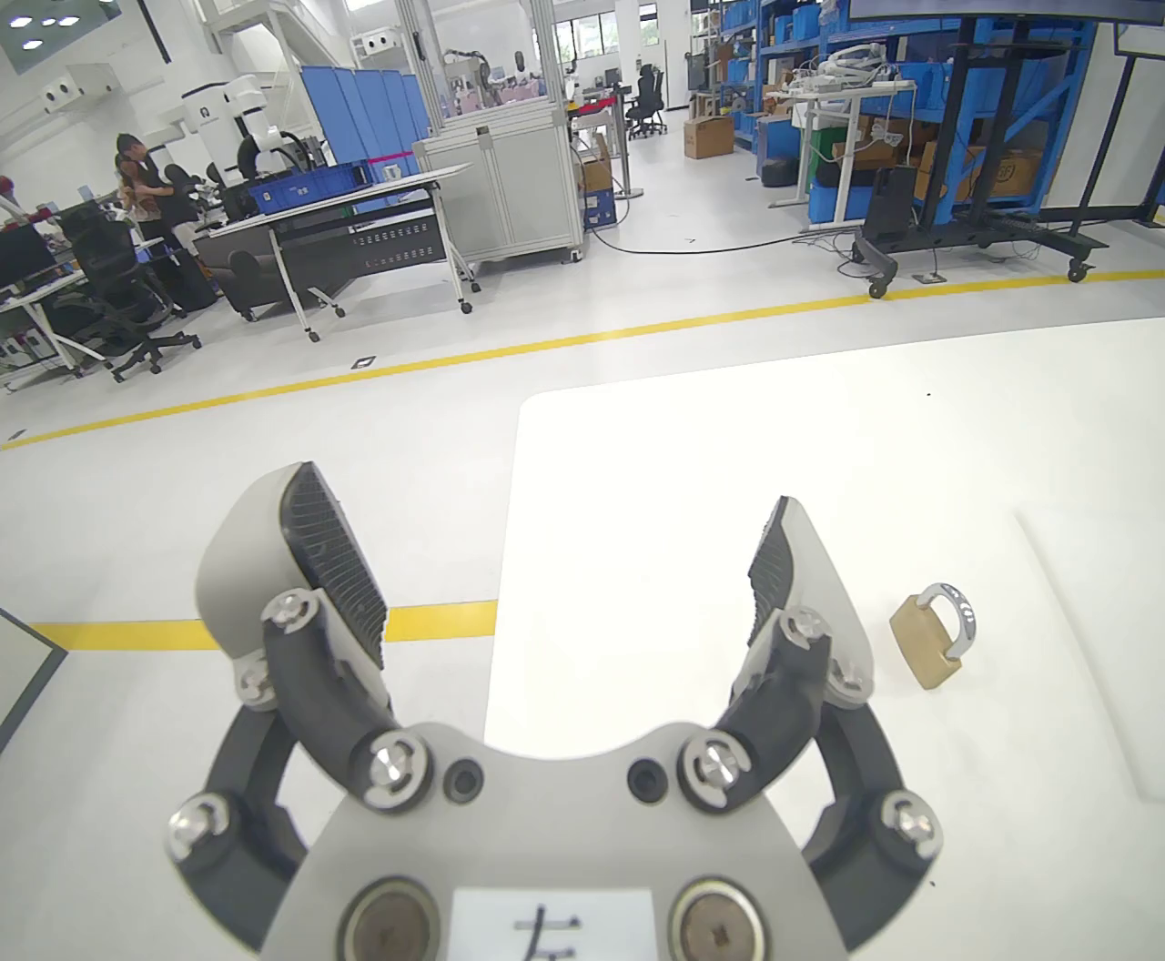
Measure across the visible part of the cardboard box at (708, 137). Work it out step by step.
Actual size ≈ 57.6 cm
Edge pixels: (685, 140), (734, 135)
Size in the image = √((734 − 685)² + (140 − 135)²) = 49 px
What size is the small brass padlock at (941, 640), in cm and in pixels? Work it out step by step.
Actual size ≈ 4.3 cm
Edge pixels: (918, 594), (957, 671)
Size in the image = √((957 − 918)² + (671 − 594)²) = 86 px
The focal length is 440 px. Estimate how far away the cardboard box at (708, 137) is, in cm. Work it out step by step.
Depth = focal length × actual size / size in the image = 440 × 57.6 / 49 = 517.2 cm
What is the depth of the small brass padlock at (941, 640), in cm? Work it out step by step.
Depth = focal length × actual size / size in the image = 440 × 4.3 / 86 = 22.0 cm
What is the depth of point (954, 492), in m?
0.326
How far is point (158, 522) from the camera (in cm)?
172.1
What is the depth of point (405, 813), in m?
0.056
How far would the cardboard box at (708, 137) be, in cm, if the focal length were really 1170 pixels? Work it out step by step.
Depth = focal length × actual size / size in the image = 1170 × 57.6 / 49 = 1375.3 cm
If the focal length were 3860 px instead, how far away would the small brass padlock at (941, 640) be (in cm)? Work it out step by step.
Depth = focal length × actual size / size in the image = 3860 × 4.3 / 86 = 193.0 cm
